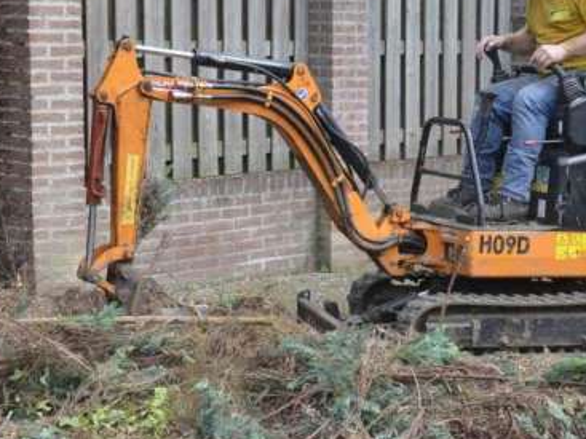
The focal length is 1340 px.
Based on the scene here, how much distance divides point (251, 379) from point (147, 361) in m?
0.49

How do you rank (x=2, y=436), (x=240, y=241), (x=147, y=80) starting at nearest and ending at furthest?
1. (x=2, y=436)
2. (x=147, y=80)
3. (x=240, y=241)

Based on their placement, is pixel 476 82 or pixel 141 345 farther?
pixel 476 82

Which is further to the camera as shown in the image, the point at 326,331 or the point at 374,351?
the point at 326,331

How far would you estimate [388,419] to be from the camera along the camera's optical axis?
534 centimetres

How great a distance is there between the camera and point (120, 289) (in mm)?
6486

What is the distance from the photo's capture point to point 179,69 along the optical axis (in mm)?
9351

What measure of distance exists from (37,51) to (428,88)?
3.56m

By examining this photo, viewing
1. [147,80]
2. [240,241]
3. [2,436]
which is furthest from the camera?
[240,241]

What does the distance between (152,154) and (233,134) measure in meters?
0.72

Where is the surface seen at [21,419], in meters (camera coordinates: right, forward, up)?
(-1.12, 5.65, -0.83)

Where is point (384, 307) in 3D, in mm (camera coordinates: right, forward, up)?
(496, 7316, -478)

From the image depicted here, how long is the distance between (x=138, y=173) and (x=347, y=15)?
3.70 meters

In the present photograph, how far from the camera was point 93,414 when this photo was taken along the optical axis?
18.4 ft

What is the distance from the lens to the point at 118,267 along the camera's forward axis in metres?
6.51

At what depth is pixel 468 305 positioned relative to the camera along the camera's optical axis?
7.10 meters

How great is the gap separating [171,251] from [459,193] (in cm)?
237

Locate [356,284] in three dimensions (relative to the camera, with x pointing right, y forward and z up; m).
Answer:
(0.37, 7.86, -0.38)

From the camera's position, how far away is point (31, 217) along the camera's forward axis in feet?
27.3

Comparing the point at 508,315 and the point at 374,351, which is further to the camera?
the point at 508,315

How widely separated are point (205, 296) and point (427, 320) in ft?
7.20

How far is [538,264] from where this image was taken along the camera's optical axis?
7.26 metres

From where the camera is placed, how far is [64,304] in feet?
22.3
